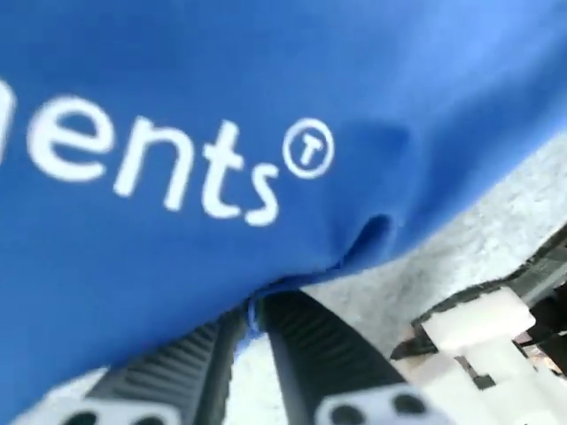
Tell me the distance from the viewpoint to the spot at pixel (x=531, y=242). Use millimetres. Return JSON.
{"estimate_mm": 191}

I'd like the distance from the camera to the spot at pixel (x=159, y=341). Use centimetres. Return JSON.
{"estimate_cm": 9.9}

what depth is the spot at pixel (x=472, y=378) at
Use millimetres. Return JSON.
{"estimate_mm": 213}

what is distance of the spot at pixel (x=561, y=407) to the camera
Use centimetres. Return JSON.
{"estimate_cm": 20.5}

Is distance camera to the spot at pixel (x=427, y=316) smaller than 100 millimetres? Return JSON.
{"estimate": false}

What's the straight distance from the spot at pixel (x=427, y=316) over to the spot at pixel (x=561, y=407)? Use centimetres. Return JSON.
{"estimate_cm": 8.7}

